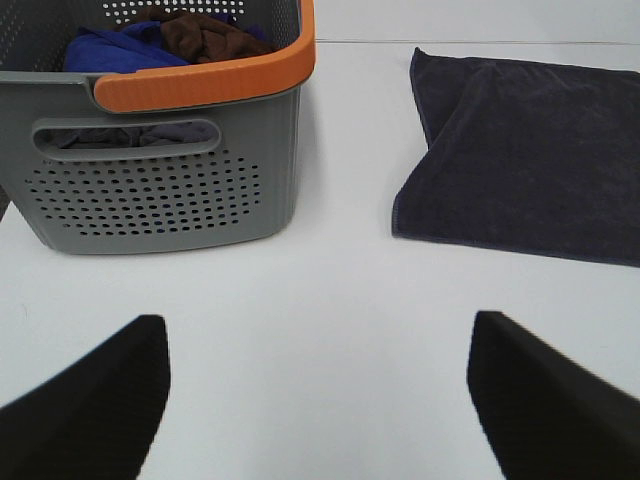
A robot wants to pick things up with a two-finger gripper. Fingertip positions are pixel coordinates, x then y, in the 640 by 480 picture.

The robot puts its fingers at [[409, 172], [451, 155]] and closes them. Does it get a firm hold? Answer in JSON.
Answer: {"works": false, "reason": "slips"}

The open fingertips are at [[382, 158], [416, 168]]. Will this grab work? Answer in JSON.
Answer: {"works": false, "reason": "finger_hits_object"}

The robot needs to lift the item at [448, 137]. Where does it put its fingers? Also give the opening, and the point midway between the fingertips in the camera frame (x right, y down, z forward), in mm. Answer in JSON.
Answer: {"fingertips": [[414, 157], [447, 170]], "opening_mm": 38, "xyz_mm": [122, -58, 532]}

